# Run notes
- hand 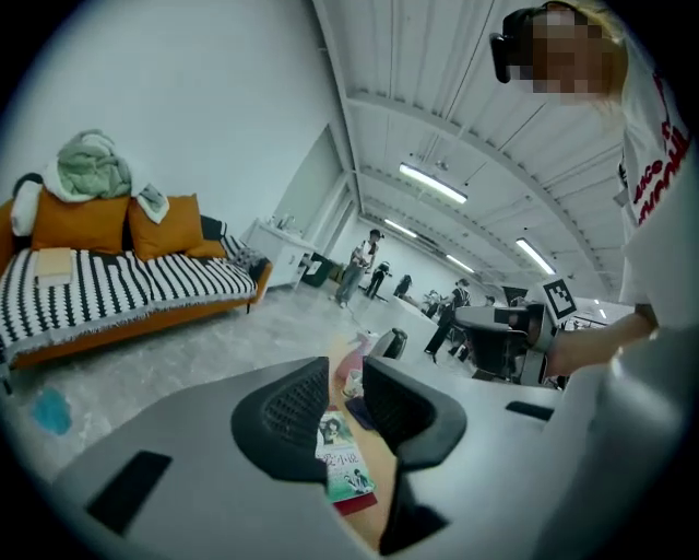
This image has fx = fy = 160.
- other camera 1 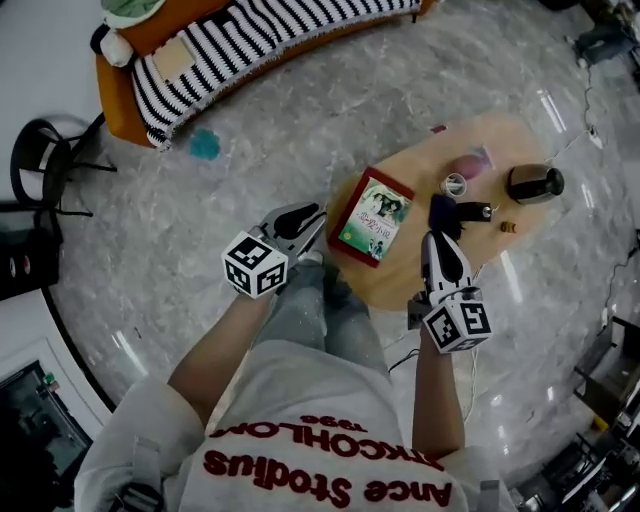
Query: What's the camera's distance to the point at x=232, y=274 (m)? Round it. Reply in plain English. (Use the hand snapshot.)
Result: From the lens, the point at x=232, y=274 is about 1.1 m away.
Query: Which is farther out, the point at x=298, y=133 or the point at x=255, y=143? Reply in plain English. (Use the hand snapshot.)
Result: In terms of distance to the camera, between the point at x=298, y=133 and the point at x=255, y=143 the larger belongs to the point at x=298, y=133.
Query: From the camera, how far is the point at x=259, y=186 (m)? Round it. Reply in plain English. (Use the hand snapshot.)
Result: The estimated depth of the point at x=259, y=186 from the camera is 1.6 m.
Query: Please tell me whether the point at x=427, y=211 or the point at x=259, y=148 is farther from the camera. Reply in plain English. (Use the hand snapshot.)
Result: Looking at the point at x=427, y=211 and the point at x=259, y=148, the one further back is the point at x=427, y=211.
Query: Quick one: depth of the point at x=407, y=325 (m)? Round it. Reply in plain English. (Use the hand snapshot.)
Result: From where the picture was taken, the point at x=407, y=325 is about 3.2 m away.
